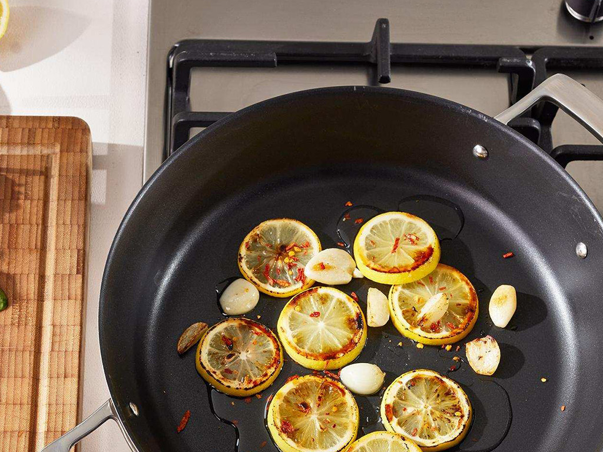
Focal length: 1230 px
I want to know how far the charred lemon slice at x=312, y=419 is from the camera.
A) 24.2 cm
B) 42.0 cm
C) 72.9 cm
C
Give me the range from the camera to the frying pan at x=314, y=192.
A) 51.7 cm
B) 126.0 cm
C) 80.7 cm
C
